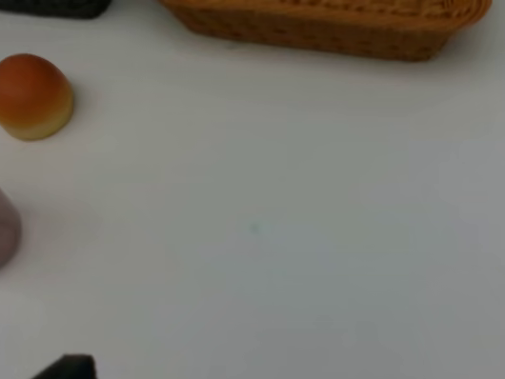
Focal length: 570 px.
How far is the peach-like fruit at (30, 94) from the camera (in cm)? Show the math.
True size ≈ 6.4 cm
Endpoints: (0, 125), (57, 68)
Apparent size = √((57 - 0)² + (125 - 68)²) = 81 px
Distance = focal length · true size / apparent size = 570 · 6.4 / 81 = 45.0 cm
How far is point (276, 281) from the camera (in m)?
0.40
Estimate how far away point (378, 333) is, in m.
0.37
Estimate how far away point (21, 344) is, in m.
0.39
